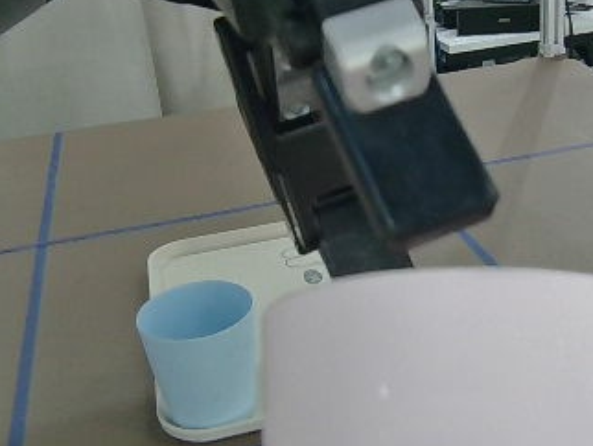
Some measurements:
Say how far the spot at pixel 164,435 is from the spot at pixel 395,37.
(1) 47 cm
(2) 191 cm
(3) 94 cm
(4) 23 cm
1
What distance separates the spot at pixel 395,37 from the camera?
(1) 35 cm
(2) 10 cm
(3) 18 cm
(4) 5 cm
3
Please estimate how far the spot at pixel 262,131 lies from the spot at pixel 59,234.
(1) 115 cm
(2) 70 cm
2
